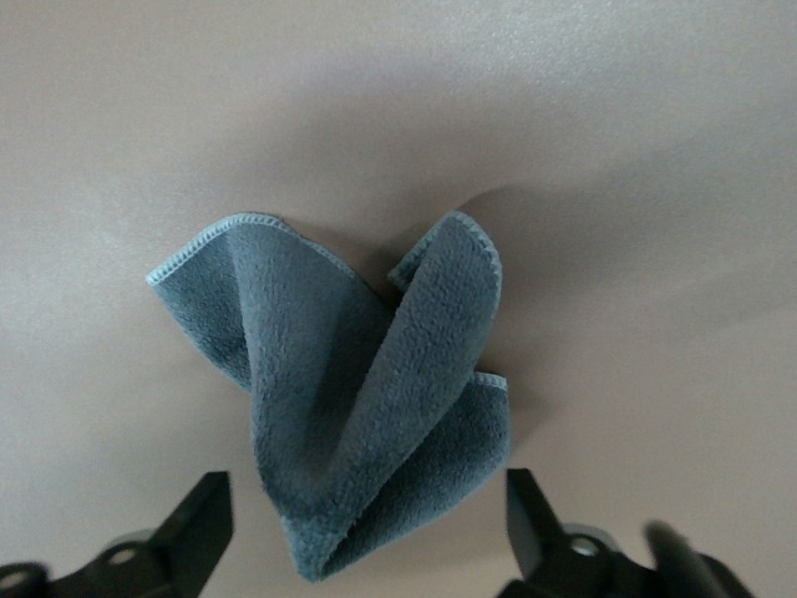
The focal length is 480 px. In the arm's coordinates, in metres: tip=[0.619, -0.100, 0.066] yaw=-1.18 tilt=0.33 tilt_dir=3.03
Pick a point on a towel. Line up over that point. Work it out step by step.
Towel: pixel (361, 411)
Going straight down, the gripper lands at: (369, 476)
Gap right in the picture ≈ -0.002 m
Gap up in the picture ≈ 0.024 m
Picture right, in the arm's axes = (cos(yaw), sin(yaw)) = (cos(-1.18), sin(-1.18)) = (0.381, -0.925)
Picture up, in the arm's axes = (-sin(yaw), cos(yaw)) = (0.925, 0.381)
Move = gap right × picture right + gap up × picture up = -0.002 × (0.381, -0.925) + 0.024 × (0.925, 0.381) = (0.021, 0.011) m
New position = tip + move = (0.619, -0.100) + (0.021, 0.011) = (0.640, -0.089) m
Distance to move = √(0.021² + 0.011²) = 0.024 m
Lined up before moving (within 0.02 m)? 0.024 ≥ 0.02, so no
